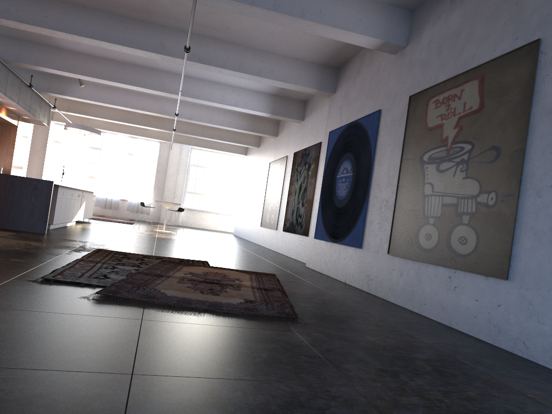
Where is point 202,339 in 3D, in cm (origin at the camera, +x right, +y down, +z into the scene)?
(-58, 76, 298)

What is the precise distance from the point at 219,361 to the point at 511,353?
257 centimetres

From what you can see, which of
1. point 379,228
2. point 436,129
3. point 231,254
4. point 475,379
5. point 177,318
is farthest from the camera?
point 231,254

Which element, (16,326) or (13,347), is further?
(16,326)

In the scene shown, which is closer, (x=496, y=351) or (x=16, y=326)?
(x=16, y=326)

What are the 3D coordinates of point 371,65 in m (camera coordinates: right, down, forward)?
(1.22, -2.49, 7.81)

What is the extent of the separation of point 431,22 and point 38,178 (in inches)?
667

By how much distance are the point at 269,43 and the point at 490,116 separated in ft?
16.7

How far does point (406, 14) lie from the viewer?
6638 mm

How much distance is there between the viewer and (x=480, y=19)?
5.07 meters

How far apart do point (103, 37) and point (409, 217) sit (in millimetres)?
6144

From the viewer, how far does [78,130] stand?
14134 mm

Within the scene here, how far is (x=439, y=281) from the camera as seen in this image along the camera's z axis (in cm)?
510

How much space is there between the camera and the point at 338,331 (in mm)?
3792

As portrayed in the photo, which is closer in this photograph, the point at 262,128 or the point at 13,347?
the point at 13,347

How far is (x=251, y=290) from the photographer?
16.7 feet

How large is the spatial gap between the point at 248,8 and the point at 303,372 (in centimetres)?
505

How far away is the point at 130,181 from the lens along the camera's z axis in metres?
22.0

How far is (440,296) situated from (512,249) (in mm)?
1125

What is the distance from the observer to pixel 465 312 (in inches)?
181

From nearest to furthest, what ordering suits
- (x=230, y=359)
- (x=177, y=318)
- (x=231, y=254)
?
(x=230, y=359) → (x=177, y=318) → (x=231, y=254)

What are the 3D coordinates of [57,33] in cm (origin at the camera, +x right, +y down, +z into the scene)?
(-411, -316, 820)

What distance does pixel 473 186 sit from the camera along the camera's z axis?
4.75 meters
